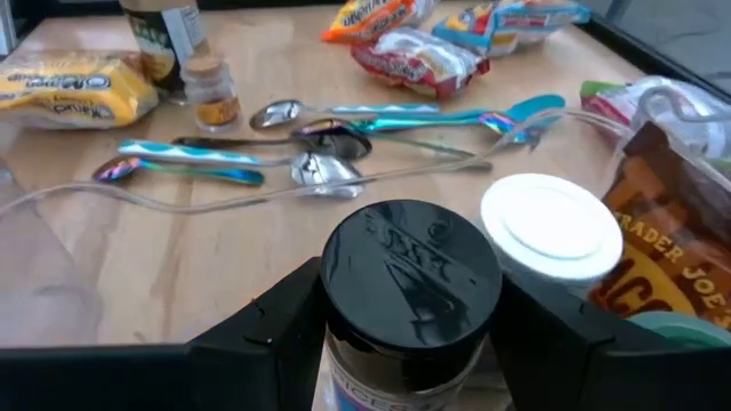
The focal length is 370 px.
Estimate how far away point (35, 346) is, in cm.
20.0
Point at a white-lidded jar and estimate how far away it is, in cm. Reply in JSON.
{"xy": [549, 224], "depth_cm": 12.0}
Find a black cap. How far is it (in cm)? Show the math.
Location: (412, 277)
Edges: (323, 251), (497, 301)
Apparent span = sqrt((497 - 323)^2 + (301 - 251)^2) = 181 px
Physical span ≈ 4.2 cm
Depth = focal length * physical span / apparent span = 370 * 4.2 / 181 = 8.6 cm
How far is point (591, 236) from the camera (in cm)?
11.6
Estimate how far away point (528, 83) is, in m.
0.407
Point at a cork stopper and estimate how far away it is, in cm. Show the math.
Location: (203, 64)
Edges: (186, 67), (223, 63)
Apparent span = sqrt((223 - 186)^2 + (67 - 63)^2) = 37 px
Physical span ≈ 3.0 cm
Depth = focal length * physical span / apparent span = 370 * 3.0 / 37 = 30.0 cm
